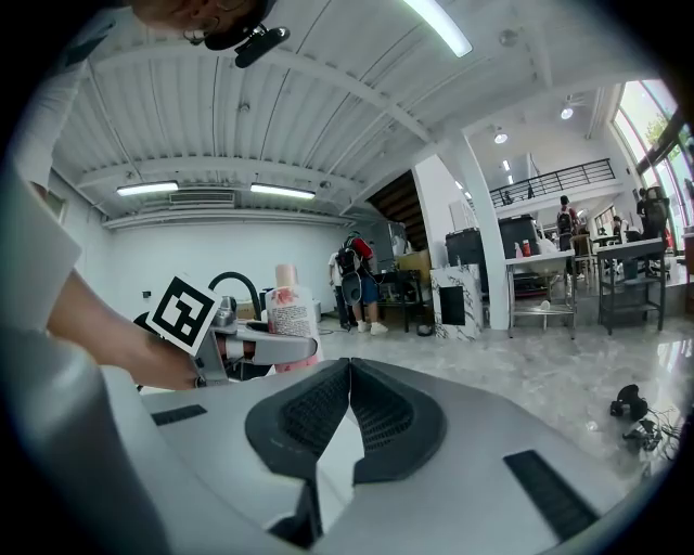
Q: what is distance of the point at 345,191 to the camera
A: 11.6 feet
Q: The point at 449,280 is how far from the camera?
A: 5.3 feet
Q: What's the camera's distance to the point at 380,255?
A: 11.4 feet
